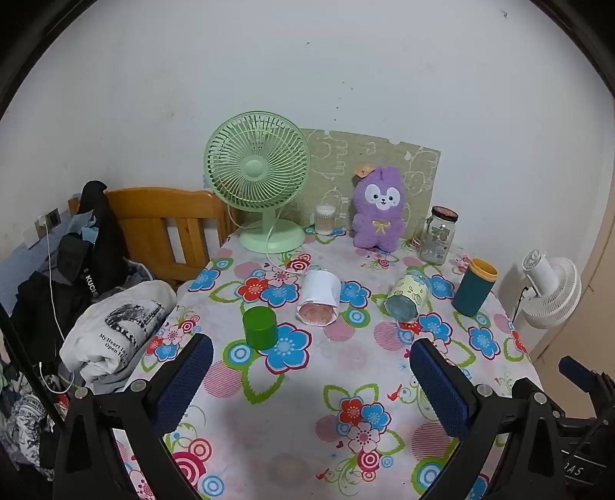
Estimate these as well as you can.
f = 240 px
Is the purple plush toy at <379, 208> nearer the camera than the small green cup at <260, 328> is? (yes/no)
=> no
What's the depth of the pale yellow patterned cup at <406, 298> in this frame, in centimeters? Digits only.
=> 36.8
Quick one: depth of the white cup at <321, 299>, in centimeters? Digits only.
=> 35.9
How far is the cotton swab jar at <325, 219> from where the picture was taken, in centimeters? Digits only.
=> 64.5
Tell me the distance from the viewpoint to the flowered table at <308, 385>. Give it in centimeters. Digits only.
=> 29.6
